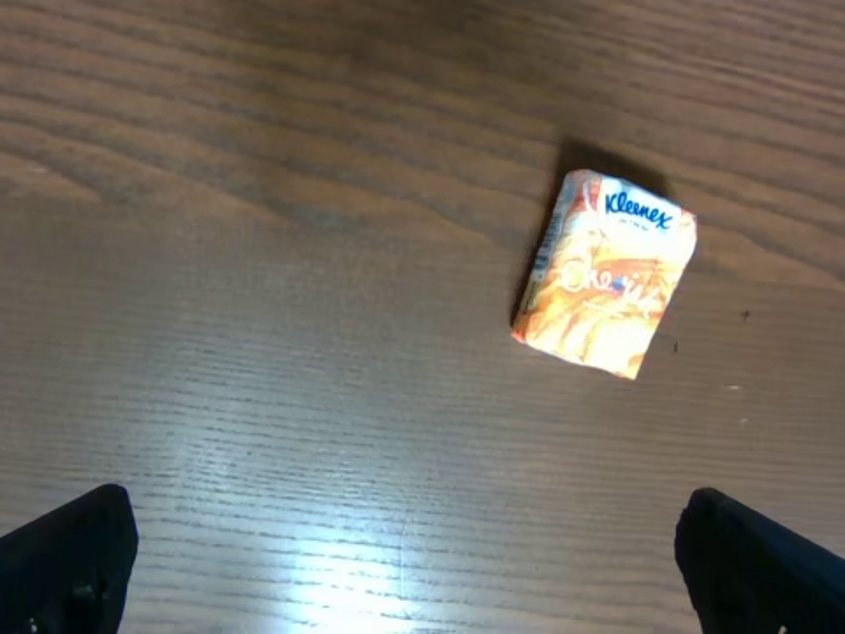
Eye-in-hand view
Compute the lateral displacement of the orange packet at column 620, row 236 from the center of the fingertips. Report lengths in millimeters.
right: 86
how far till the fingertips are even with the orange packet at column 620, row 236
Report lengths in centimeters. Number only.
15
